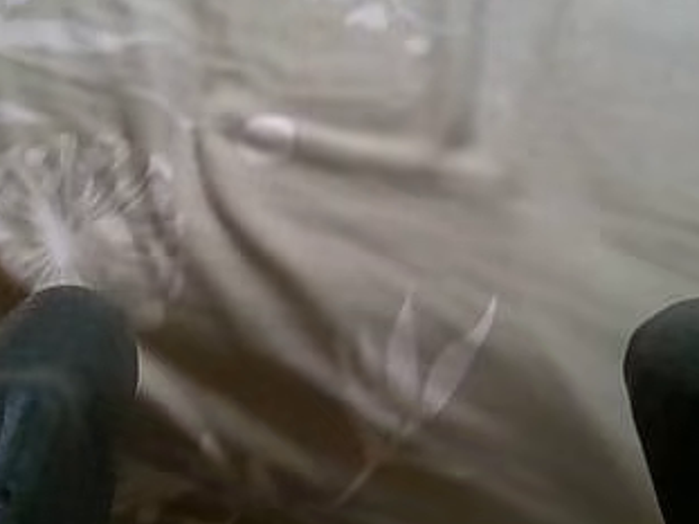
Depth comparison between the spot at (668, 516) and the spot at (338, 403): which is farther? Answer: spot at (338, 403)
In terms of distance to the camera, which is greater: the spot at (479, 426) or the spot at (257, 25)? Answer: spot at (257, 25)
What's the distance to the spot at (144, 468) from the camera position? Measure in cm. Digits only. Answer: 36.4
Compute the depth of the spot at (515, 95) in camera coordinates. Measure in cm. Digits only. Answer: 32.2
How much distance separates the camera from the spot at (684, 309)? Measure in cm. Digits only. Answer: 9.9
